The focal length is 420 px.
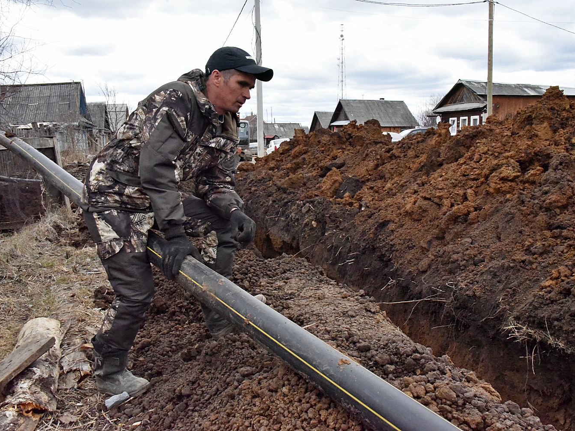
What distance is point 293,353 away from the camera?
199 cm

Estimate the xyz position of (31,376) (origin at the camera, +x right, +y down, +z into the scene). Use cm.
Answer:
(-152, 95, 256)

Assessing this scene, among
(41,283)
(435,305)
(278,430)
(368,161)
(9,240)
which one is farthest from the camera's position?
(368,161)

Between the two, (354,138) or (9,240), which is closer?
(9,240)

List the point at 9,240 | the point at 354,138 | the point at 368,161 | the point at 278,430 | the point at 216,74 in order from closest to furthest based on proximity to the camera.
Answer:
the point at 278,430
the point at 216,74
the point at 9,240
the point at 368,161
the point at 354,138

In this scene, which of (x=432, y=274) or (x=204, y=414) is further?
(x=432, y=274)

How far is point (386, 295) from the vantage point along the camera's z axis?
4.12 m

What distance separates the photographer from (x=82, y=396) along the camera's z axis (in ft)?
8.75

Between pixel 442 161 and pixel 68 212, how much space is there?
5072 mm

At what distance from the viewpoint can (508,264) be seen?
127 inches

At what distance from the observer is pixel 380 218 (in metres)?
4.71

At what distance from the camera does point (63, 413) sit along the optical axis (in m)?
2.50

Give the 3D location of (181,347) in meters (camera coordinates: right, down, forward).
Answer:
(-0.77, 0.96, 3.11)

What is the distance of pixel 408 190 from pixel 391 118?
1516 inches

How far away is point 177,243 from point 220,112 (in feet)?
2.79

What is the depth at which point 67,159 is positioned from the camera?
12.1m

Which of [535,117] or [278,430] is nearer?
[278,430]

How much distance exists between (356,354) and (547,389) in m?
1.43

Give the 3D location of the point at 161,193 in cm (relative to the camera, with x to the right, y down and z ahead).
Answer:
(-70, -12, 237)

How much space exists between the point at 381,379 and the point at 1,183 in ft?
19.5

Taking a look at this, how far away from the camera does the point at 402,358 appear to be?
2.33 m

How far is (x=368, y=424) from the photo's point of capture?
5.62 feet

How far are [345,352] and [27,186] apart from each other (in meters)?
5.42
